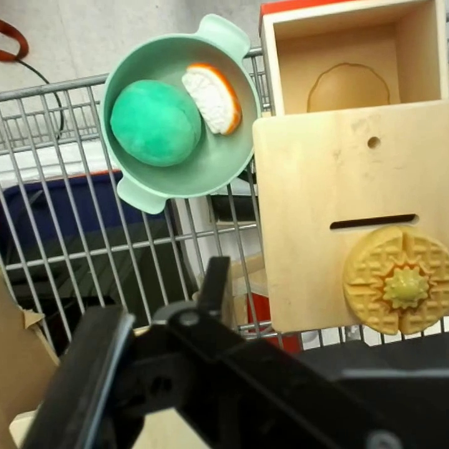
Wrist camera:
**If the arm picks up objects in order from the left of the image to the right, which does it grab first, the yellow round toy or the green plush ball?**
the green plush ball

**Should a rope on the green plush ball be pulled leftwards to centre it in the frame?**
no

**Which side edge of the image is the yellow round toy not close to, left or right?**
left

